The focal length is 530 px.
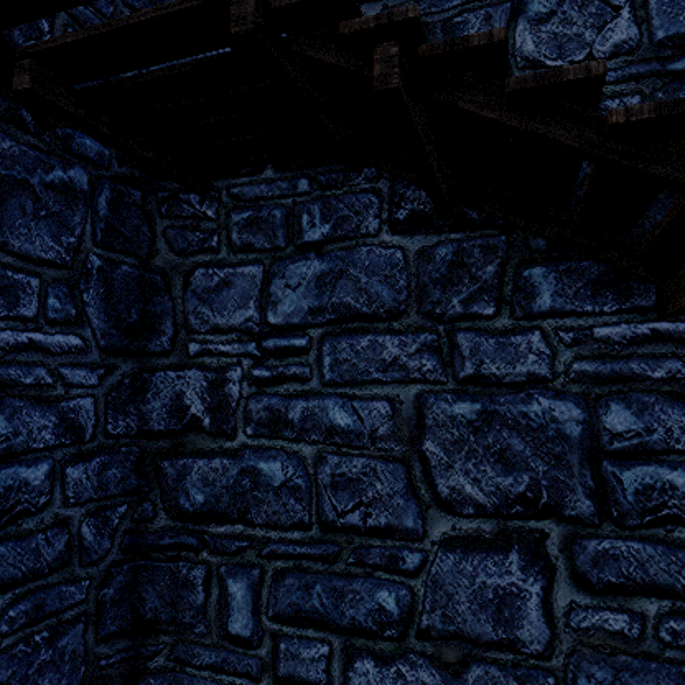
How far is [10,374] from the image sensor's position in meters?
3.31

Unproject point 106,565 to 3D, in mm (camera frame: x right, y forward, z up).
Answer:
(-1783, 4021, -1671)

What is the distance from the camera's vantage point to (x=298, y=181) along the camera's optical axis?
4.09 metres

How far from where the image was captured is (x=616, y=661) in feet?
10.6

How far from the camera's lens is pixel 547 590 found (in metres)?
3.36

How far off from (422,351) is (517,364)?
25.0 inches

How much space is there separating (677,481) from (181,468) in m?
3.44

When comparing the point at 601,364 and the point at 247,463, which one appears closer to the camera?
the point at 601,364

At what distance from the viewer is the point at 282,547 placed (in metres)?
3.94

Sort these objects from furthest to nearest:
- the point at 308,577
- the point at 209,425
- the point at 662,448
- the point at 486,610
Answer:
1. the point at 209,425
2. the point at 308,577
3. the point at 486,610
4. the point at 662,448

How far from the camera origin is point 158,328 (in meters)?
4.34

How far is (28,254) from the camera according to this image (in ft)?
11.3

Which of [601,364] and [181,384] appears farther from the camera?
[181,384]

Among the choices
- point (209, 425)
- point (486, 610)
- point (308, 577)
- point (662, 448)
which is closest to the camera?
point (662, 448)

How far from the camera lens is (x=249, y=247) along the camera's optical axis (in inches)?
165

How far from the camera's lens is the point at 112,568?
4.06 meters

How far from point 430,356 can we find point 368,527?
1.27m

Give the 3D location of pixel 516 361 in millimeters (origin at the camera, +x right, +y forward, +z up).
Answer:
(1140, 3500, -116)

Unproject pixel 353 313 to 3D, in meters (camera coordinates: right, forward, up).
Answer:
(0.08, 3.88, 0.22)

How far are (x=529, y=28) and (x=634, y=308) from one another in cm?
206

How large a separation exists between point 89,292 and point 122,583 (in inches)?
88.5

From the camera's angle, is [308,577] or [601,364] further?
[308,577]

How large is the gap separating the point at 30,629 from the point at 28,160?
3061 millimetres
